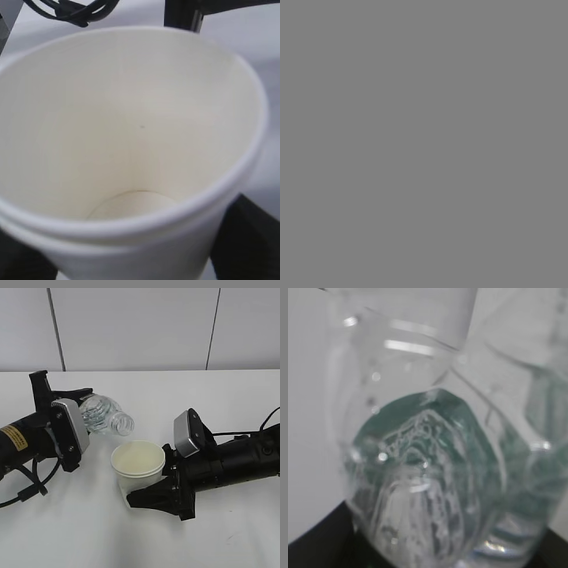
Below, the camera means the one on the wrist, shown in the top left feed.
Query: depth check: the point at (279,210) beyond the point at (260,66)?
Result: No
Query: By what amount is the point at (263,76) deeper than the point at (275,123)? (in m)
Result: 0.044 m
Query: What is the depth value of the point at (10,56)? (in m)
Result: 0.401 m
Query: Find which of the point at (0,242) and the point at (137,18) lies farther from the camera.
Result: The point at (137,18)
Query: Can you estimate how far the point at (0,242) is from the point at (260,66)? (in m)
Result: 0.286 m
